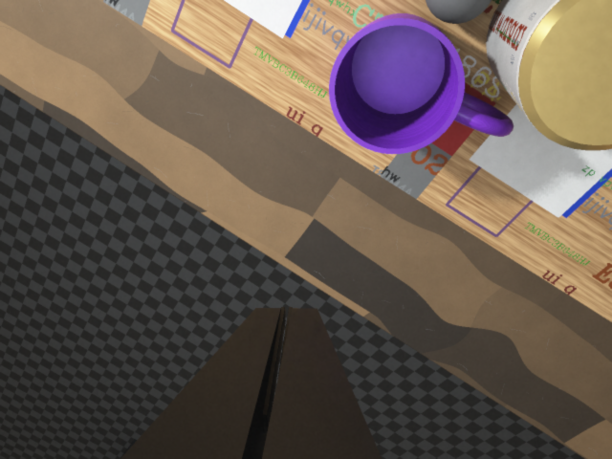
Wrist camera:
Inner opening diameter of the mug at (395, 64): 6.7 cm
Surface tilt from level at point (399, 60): 0°
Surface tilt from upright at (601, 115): 90°
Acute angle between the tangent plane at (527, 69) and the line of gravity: 47°
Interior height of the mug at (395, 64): 6.2 cm
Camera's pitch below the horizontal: 58°
